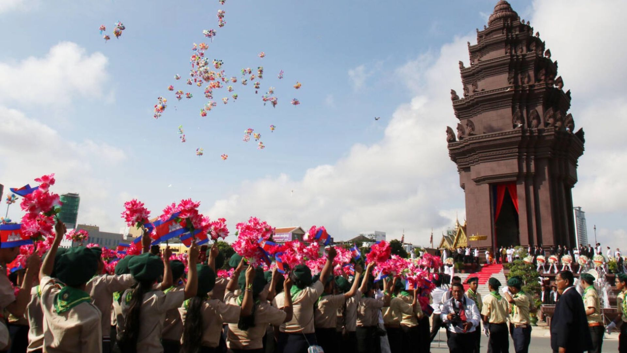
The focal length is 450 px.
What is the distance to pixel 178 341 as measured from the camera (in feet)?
14.6

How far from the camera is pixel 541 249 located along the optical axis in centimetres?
2828

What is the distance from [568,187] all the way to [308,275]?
112ft

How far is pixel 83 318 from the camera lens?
9.91 feet

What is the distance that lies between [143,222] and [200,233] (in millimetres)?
691

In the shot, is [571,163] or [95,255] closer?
[95,255]

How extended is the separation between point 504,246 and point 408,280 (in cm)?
2780

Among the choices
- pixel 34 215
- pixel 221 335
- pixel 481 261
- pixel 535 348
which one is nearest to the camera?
pixel 34 215

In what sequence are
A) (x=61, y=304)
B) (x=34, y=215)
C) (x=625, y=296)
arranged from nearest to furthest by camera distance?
(x=61, y=304), (x=34, y=215), (x=625, y=296)

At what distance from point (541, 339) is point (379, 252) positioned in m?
9.73

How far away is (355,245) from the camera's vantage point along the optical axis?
28.2 ft

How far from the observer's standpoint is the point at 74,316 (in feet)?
9.93

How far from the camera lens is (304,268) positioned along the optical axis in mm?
5312

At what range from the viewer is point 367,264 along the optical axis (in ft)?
22.0

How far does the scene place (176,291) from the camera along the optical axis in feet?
12.3

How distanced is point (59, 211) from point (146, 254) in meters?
0.89

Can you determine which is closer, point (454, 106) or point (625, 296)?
point (625, 296)

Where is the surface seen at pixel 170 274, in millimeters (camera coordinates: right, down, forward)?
(-1323, 904, 4176)

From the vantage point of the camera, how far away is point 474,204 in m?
31.8

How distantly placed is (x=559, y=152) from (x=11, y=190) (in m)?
33.3

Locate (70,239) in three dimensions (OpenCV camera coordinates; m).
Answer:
(-4.00, 1.04, 7.41)

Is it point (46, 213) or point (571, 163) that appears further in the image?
point (571, 163)

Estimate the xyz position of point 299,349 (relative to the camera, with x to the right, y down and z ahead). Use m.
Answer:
(-0.16, 2.03, 5.29)
